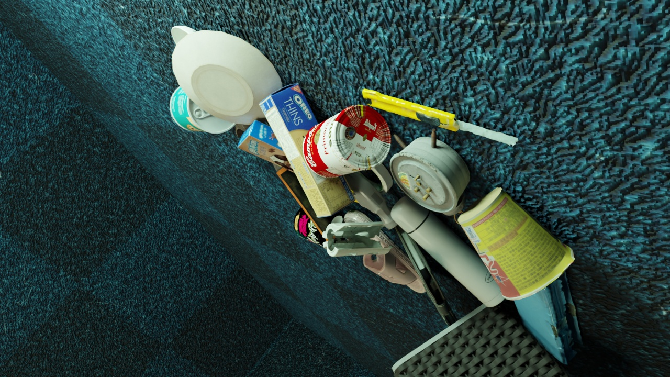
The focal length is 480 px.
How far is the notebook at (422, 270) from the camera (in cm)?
85.2
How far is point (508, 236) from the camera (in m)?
0.545
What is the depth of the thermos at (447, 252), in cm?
77.0
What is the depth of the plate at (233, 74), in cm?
77.9
